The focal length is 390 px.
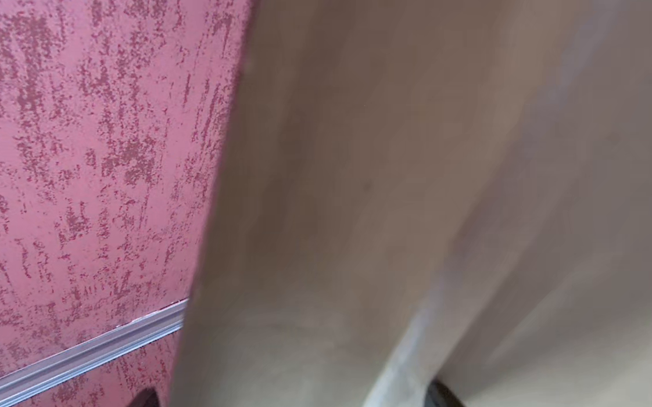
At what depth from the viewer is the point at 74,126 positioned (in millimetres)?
298

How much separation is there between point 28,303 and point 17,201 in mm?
200

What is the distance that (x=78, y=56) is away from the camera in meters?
0.256

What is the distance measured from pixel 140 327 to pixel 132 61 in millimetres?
544

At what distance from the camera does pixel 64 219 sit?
37.5cm

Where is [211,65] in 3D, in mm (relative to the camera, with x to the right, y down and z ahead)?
(-104, -117, 338)

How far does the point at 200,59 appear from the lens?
0.325 metres

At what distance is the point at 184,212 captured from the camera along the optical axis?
501mm

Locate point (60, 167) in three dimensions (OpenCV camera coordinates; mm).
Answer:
(-234, -30, 322)

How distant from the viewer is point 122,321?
661mm

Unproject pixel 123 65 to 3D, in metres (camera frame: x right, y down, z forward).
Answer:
(-0.157, -0.100, 0.283)

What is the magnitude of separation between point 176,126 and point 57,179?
11.4 centimetres

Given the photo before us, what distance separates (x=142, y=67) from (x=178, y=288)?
480 millimetres

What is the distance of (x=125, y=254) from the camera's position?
49.7cm

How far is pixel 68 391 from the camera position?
2.011ft

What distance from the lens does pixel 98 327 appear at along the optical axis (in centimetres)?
62.0

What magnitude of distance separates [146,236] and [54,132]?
0.223m

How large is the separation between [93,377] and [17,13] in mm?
608
